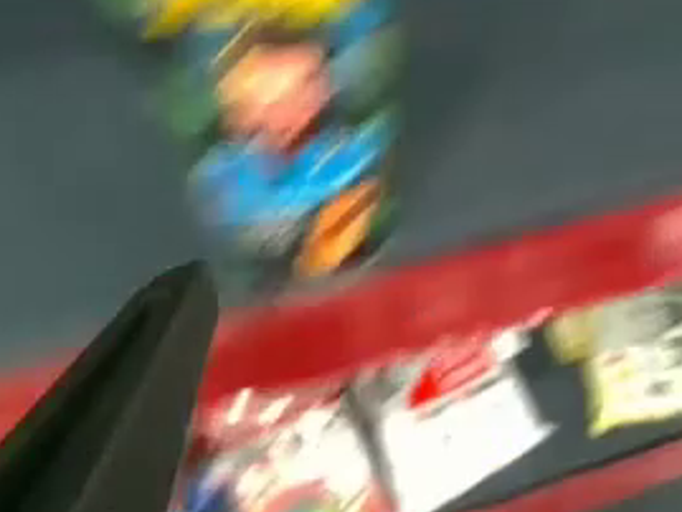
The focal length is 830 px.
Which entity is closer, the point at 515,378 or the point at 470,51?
the point at 470,51

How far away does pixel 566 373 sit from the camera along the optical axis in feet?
2.298

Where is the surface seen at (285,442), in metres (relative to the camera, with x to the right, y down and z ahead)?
(-0.045, 0.150, 0.660)

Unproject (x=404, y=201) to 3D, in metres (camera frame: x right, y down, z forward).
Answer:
(0.024, -0.020, 0.316)

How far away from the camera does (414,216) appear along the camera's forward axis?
0.312m

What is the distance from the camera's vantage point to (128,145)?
0.351 metres

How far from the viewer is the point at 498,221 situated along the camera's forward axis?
307 mm

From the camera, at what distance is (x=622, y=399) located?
66.9cm

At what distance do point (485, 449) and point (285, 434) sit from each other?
6.42 inches

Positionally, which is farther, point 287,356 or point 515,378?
point 515,378

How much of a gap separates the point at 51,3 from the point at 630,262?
27.8cm

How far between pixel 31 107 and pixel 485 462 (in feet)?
1.454

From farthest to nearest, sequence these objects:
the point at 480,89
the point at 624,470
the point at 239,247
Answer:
the point at 624,470 > the point at 480,89 > the point at 239,247

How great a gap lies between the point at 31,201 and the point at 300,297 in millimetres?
117

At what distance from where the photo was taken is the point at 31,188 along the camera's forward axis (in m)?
0.344

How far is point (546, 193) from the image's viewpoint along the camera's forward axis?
1.024 ft

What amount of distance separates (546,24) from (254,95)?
192mm

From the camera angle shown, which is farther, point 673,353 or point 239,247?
point 673,353

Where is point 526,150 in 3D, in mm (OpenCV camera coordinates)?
(73, -41, 325)

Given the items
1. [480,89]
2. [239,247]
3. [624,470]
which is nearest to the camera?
[239,247]

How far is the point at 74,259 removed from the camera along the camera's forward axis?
323 millimetres

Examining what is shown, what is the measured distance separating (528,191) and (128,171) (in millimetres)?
157

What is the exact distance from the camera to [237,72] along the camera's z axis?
21.5 centimetres
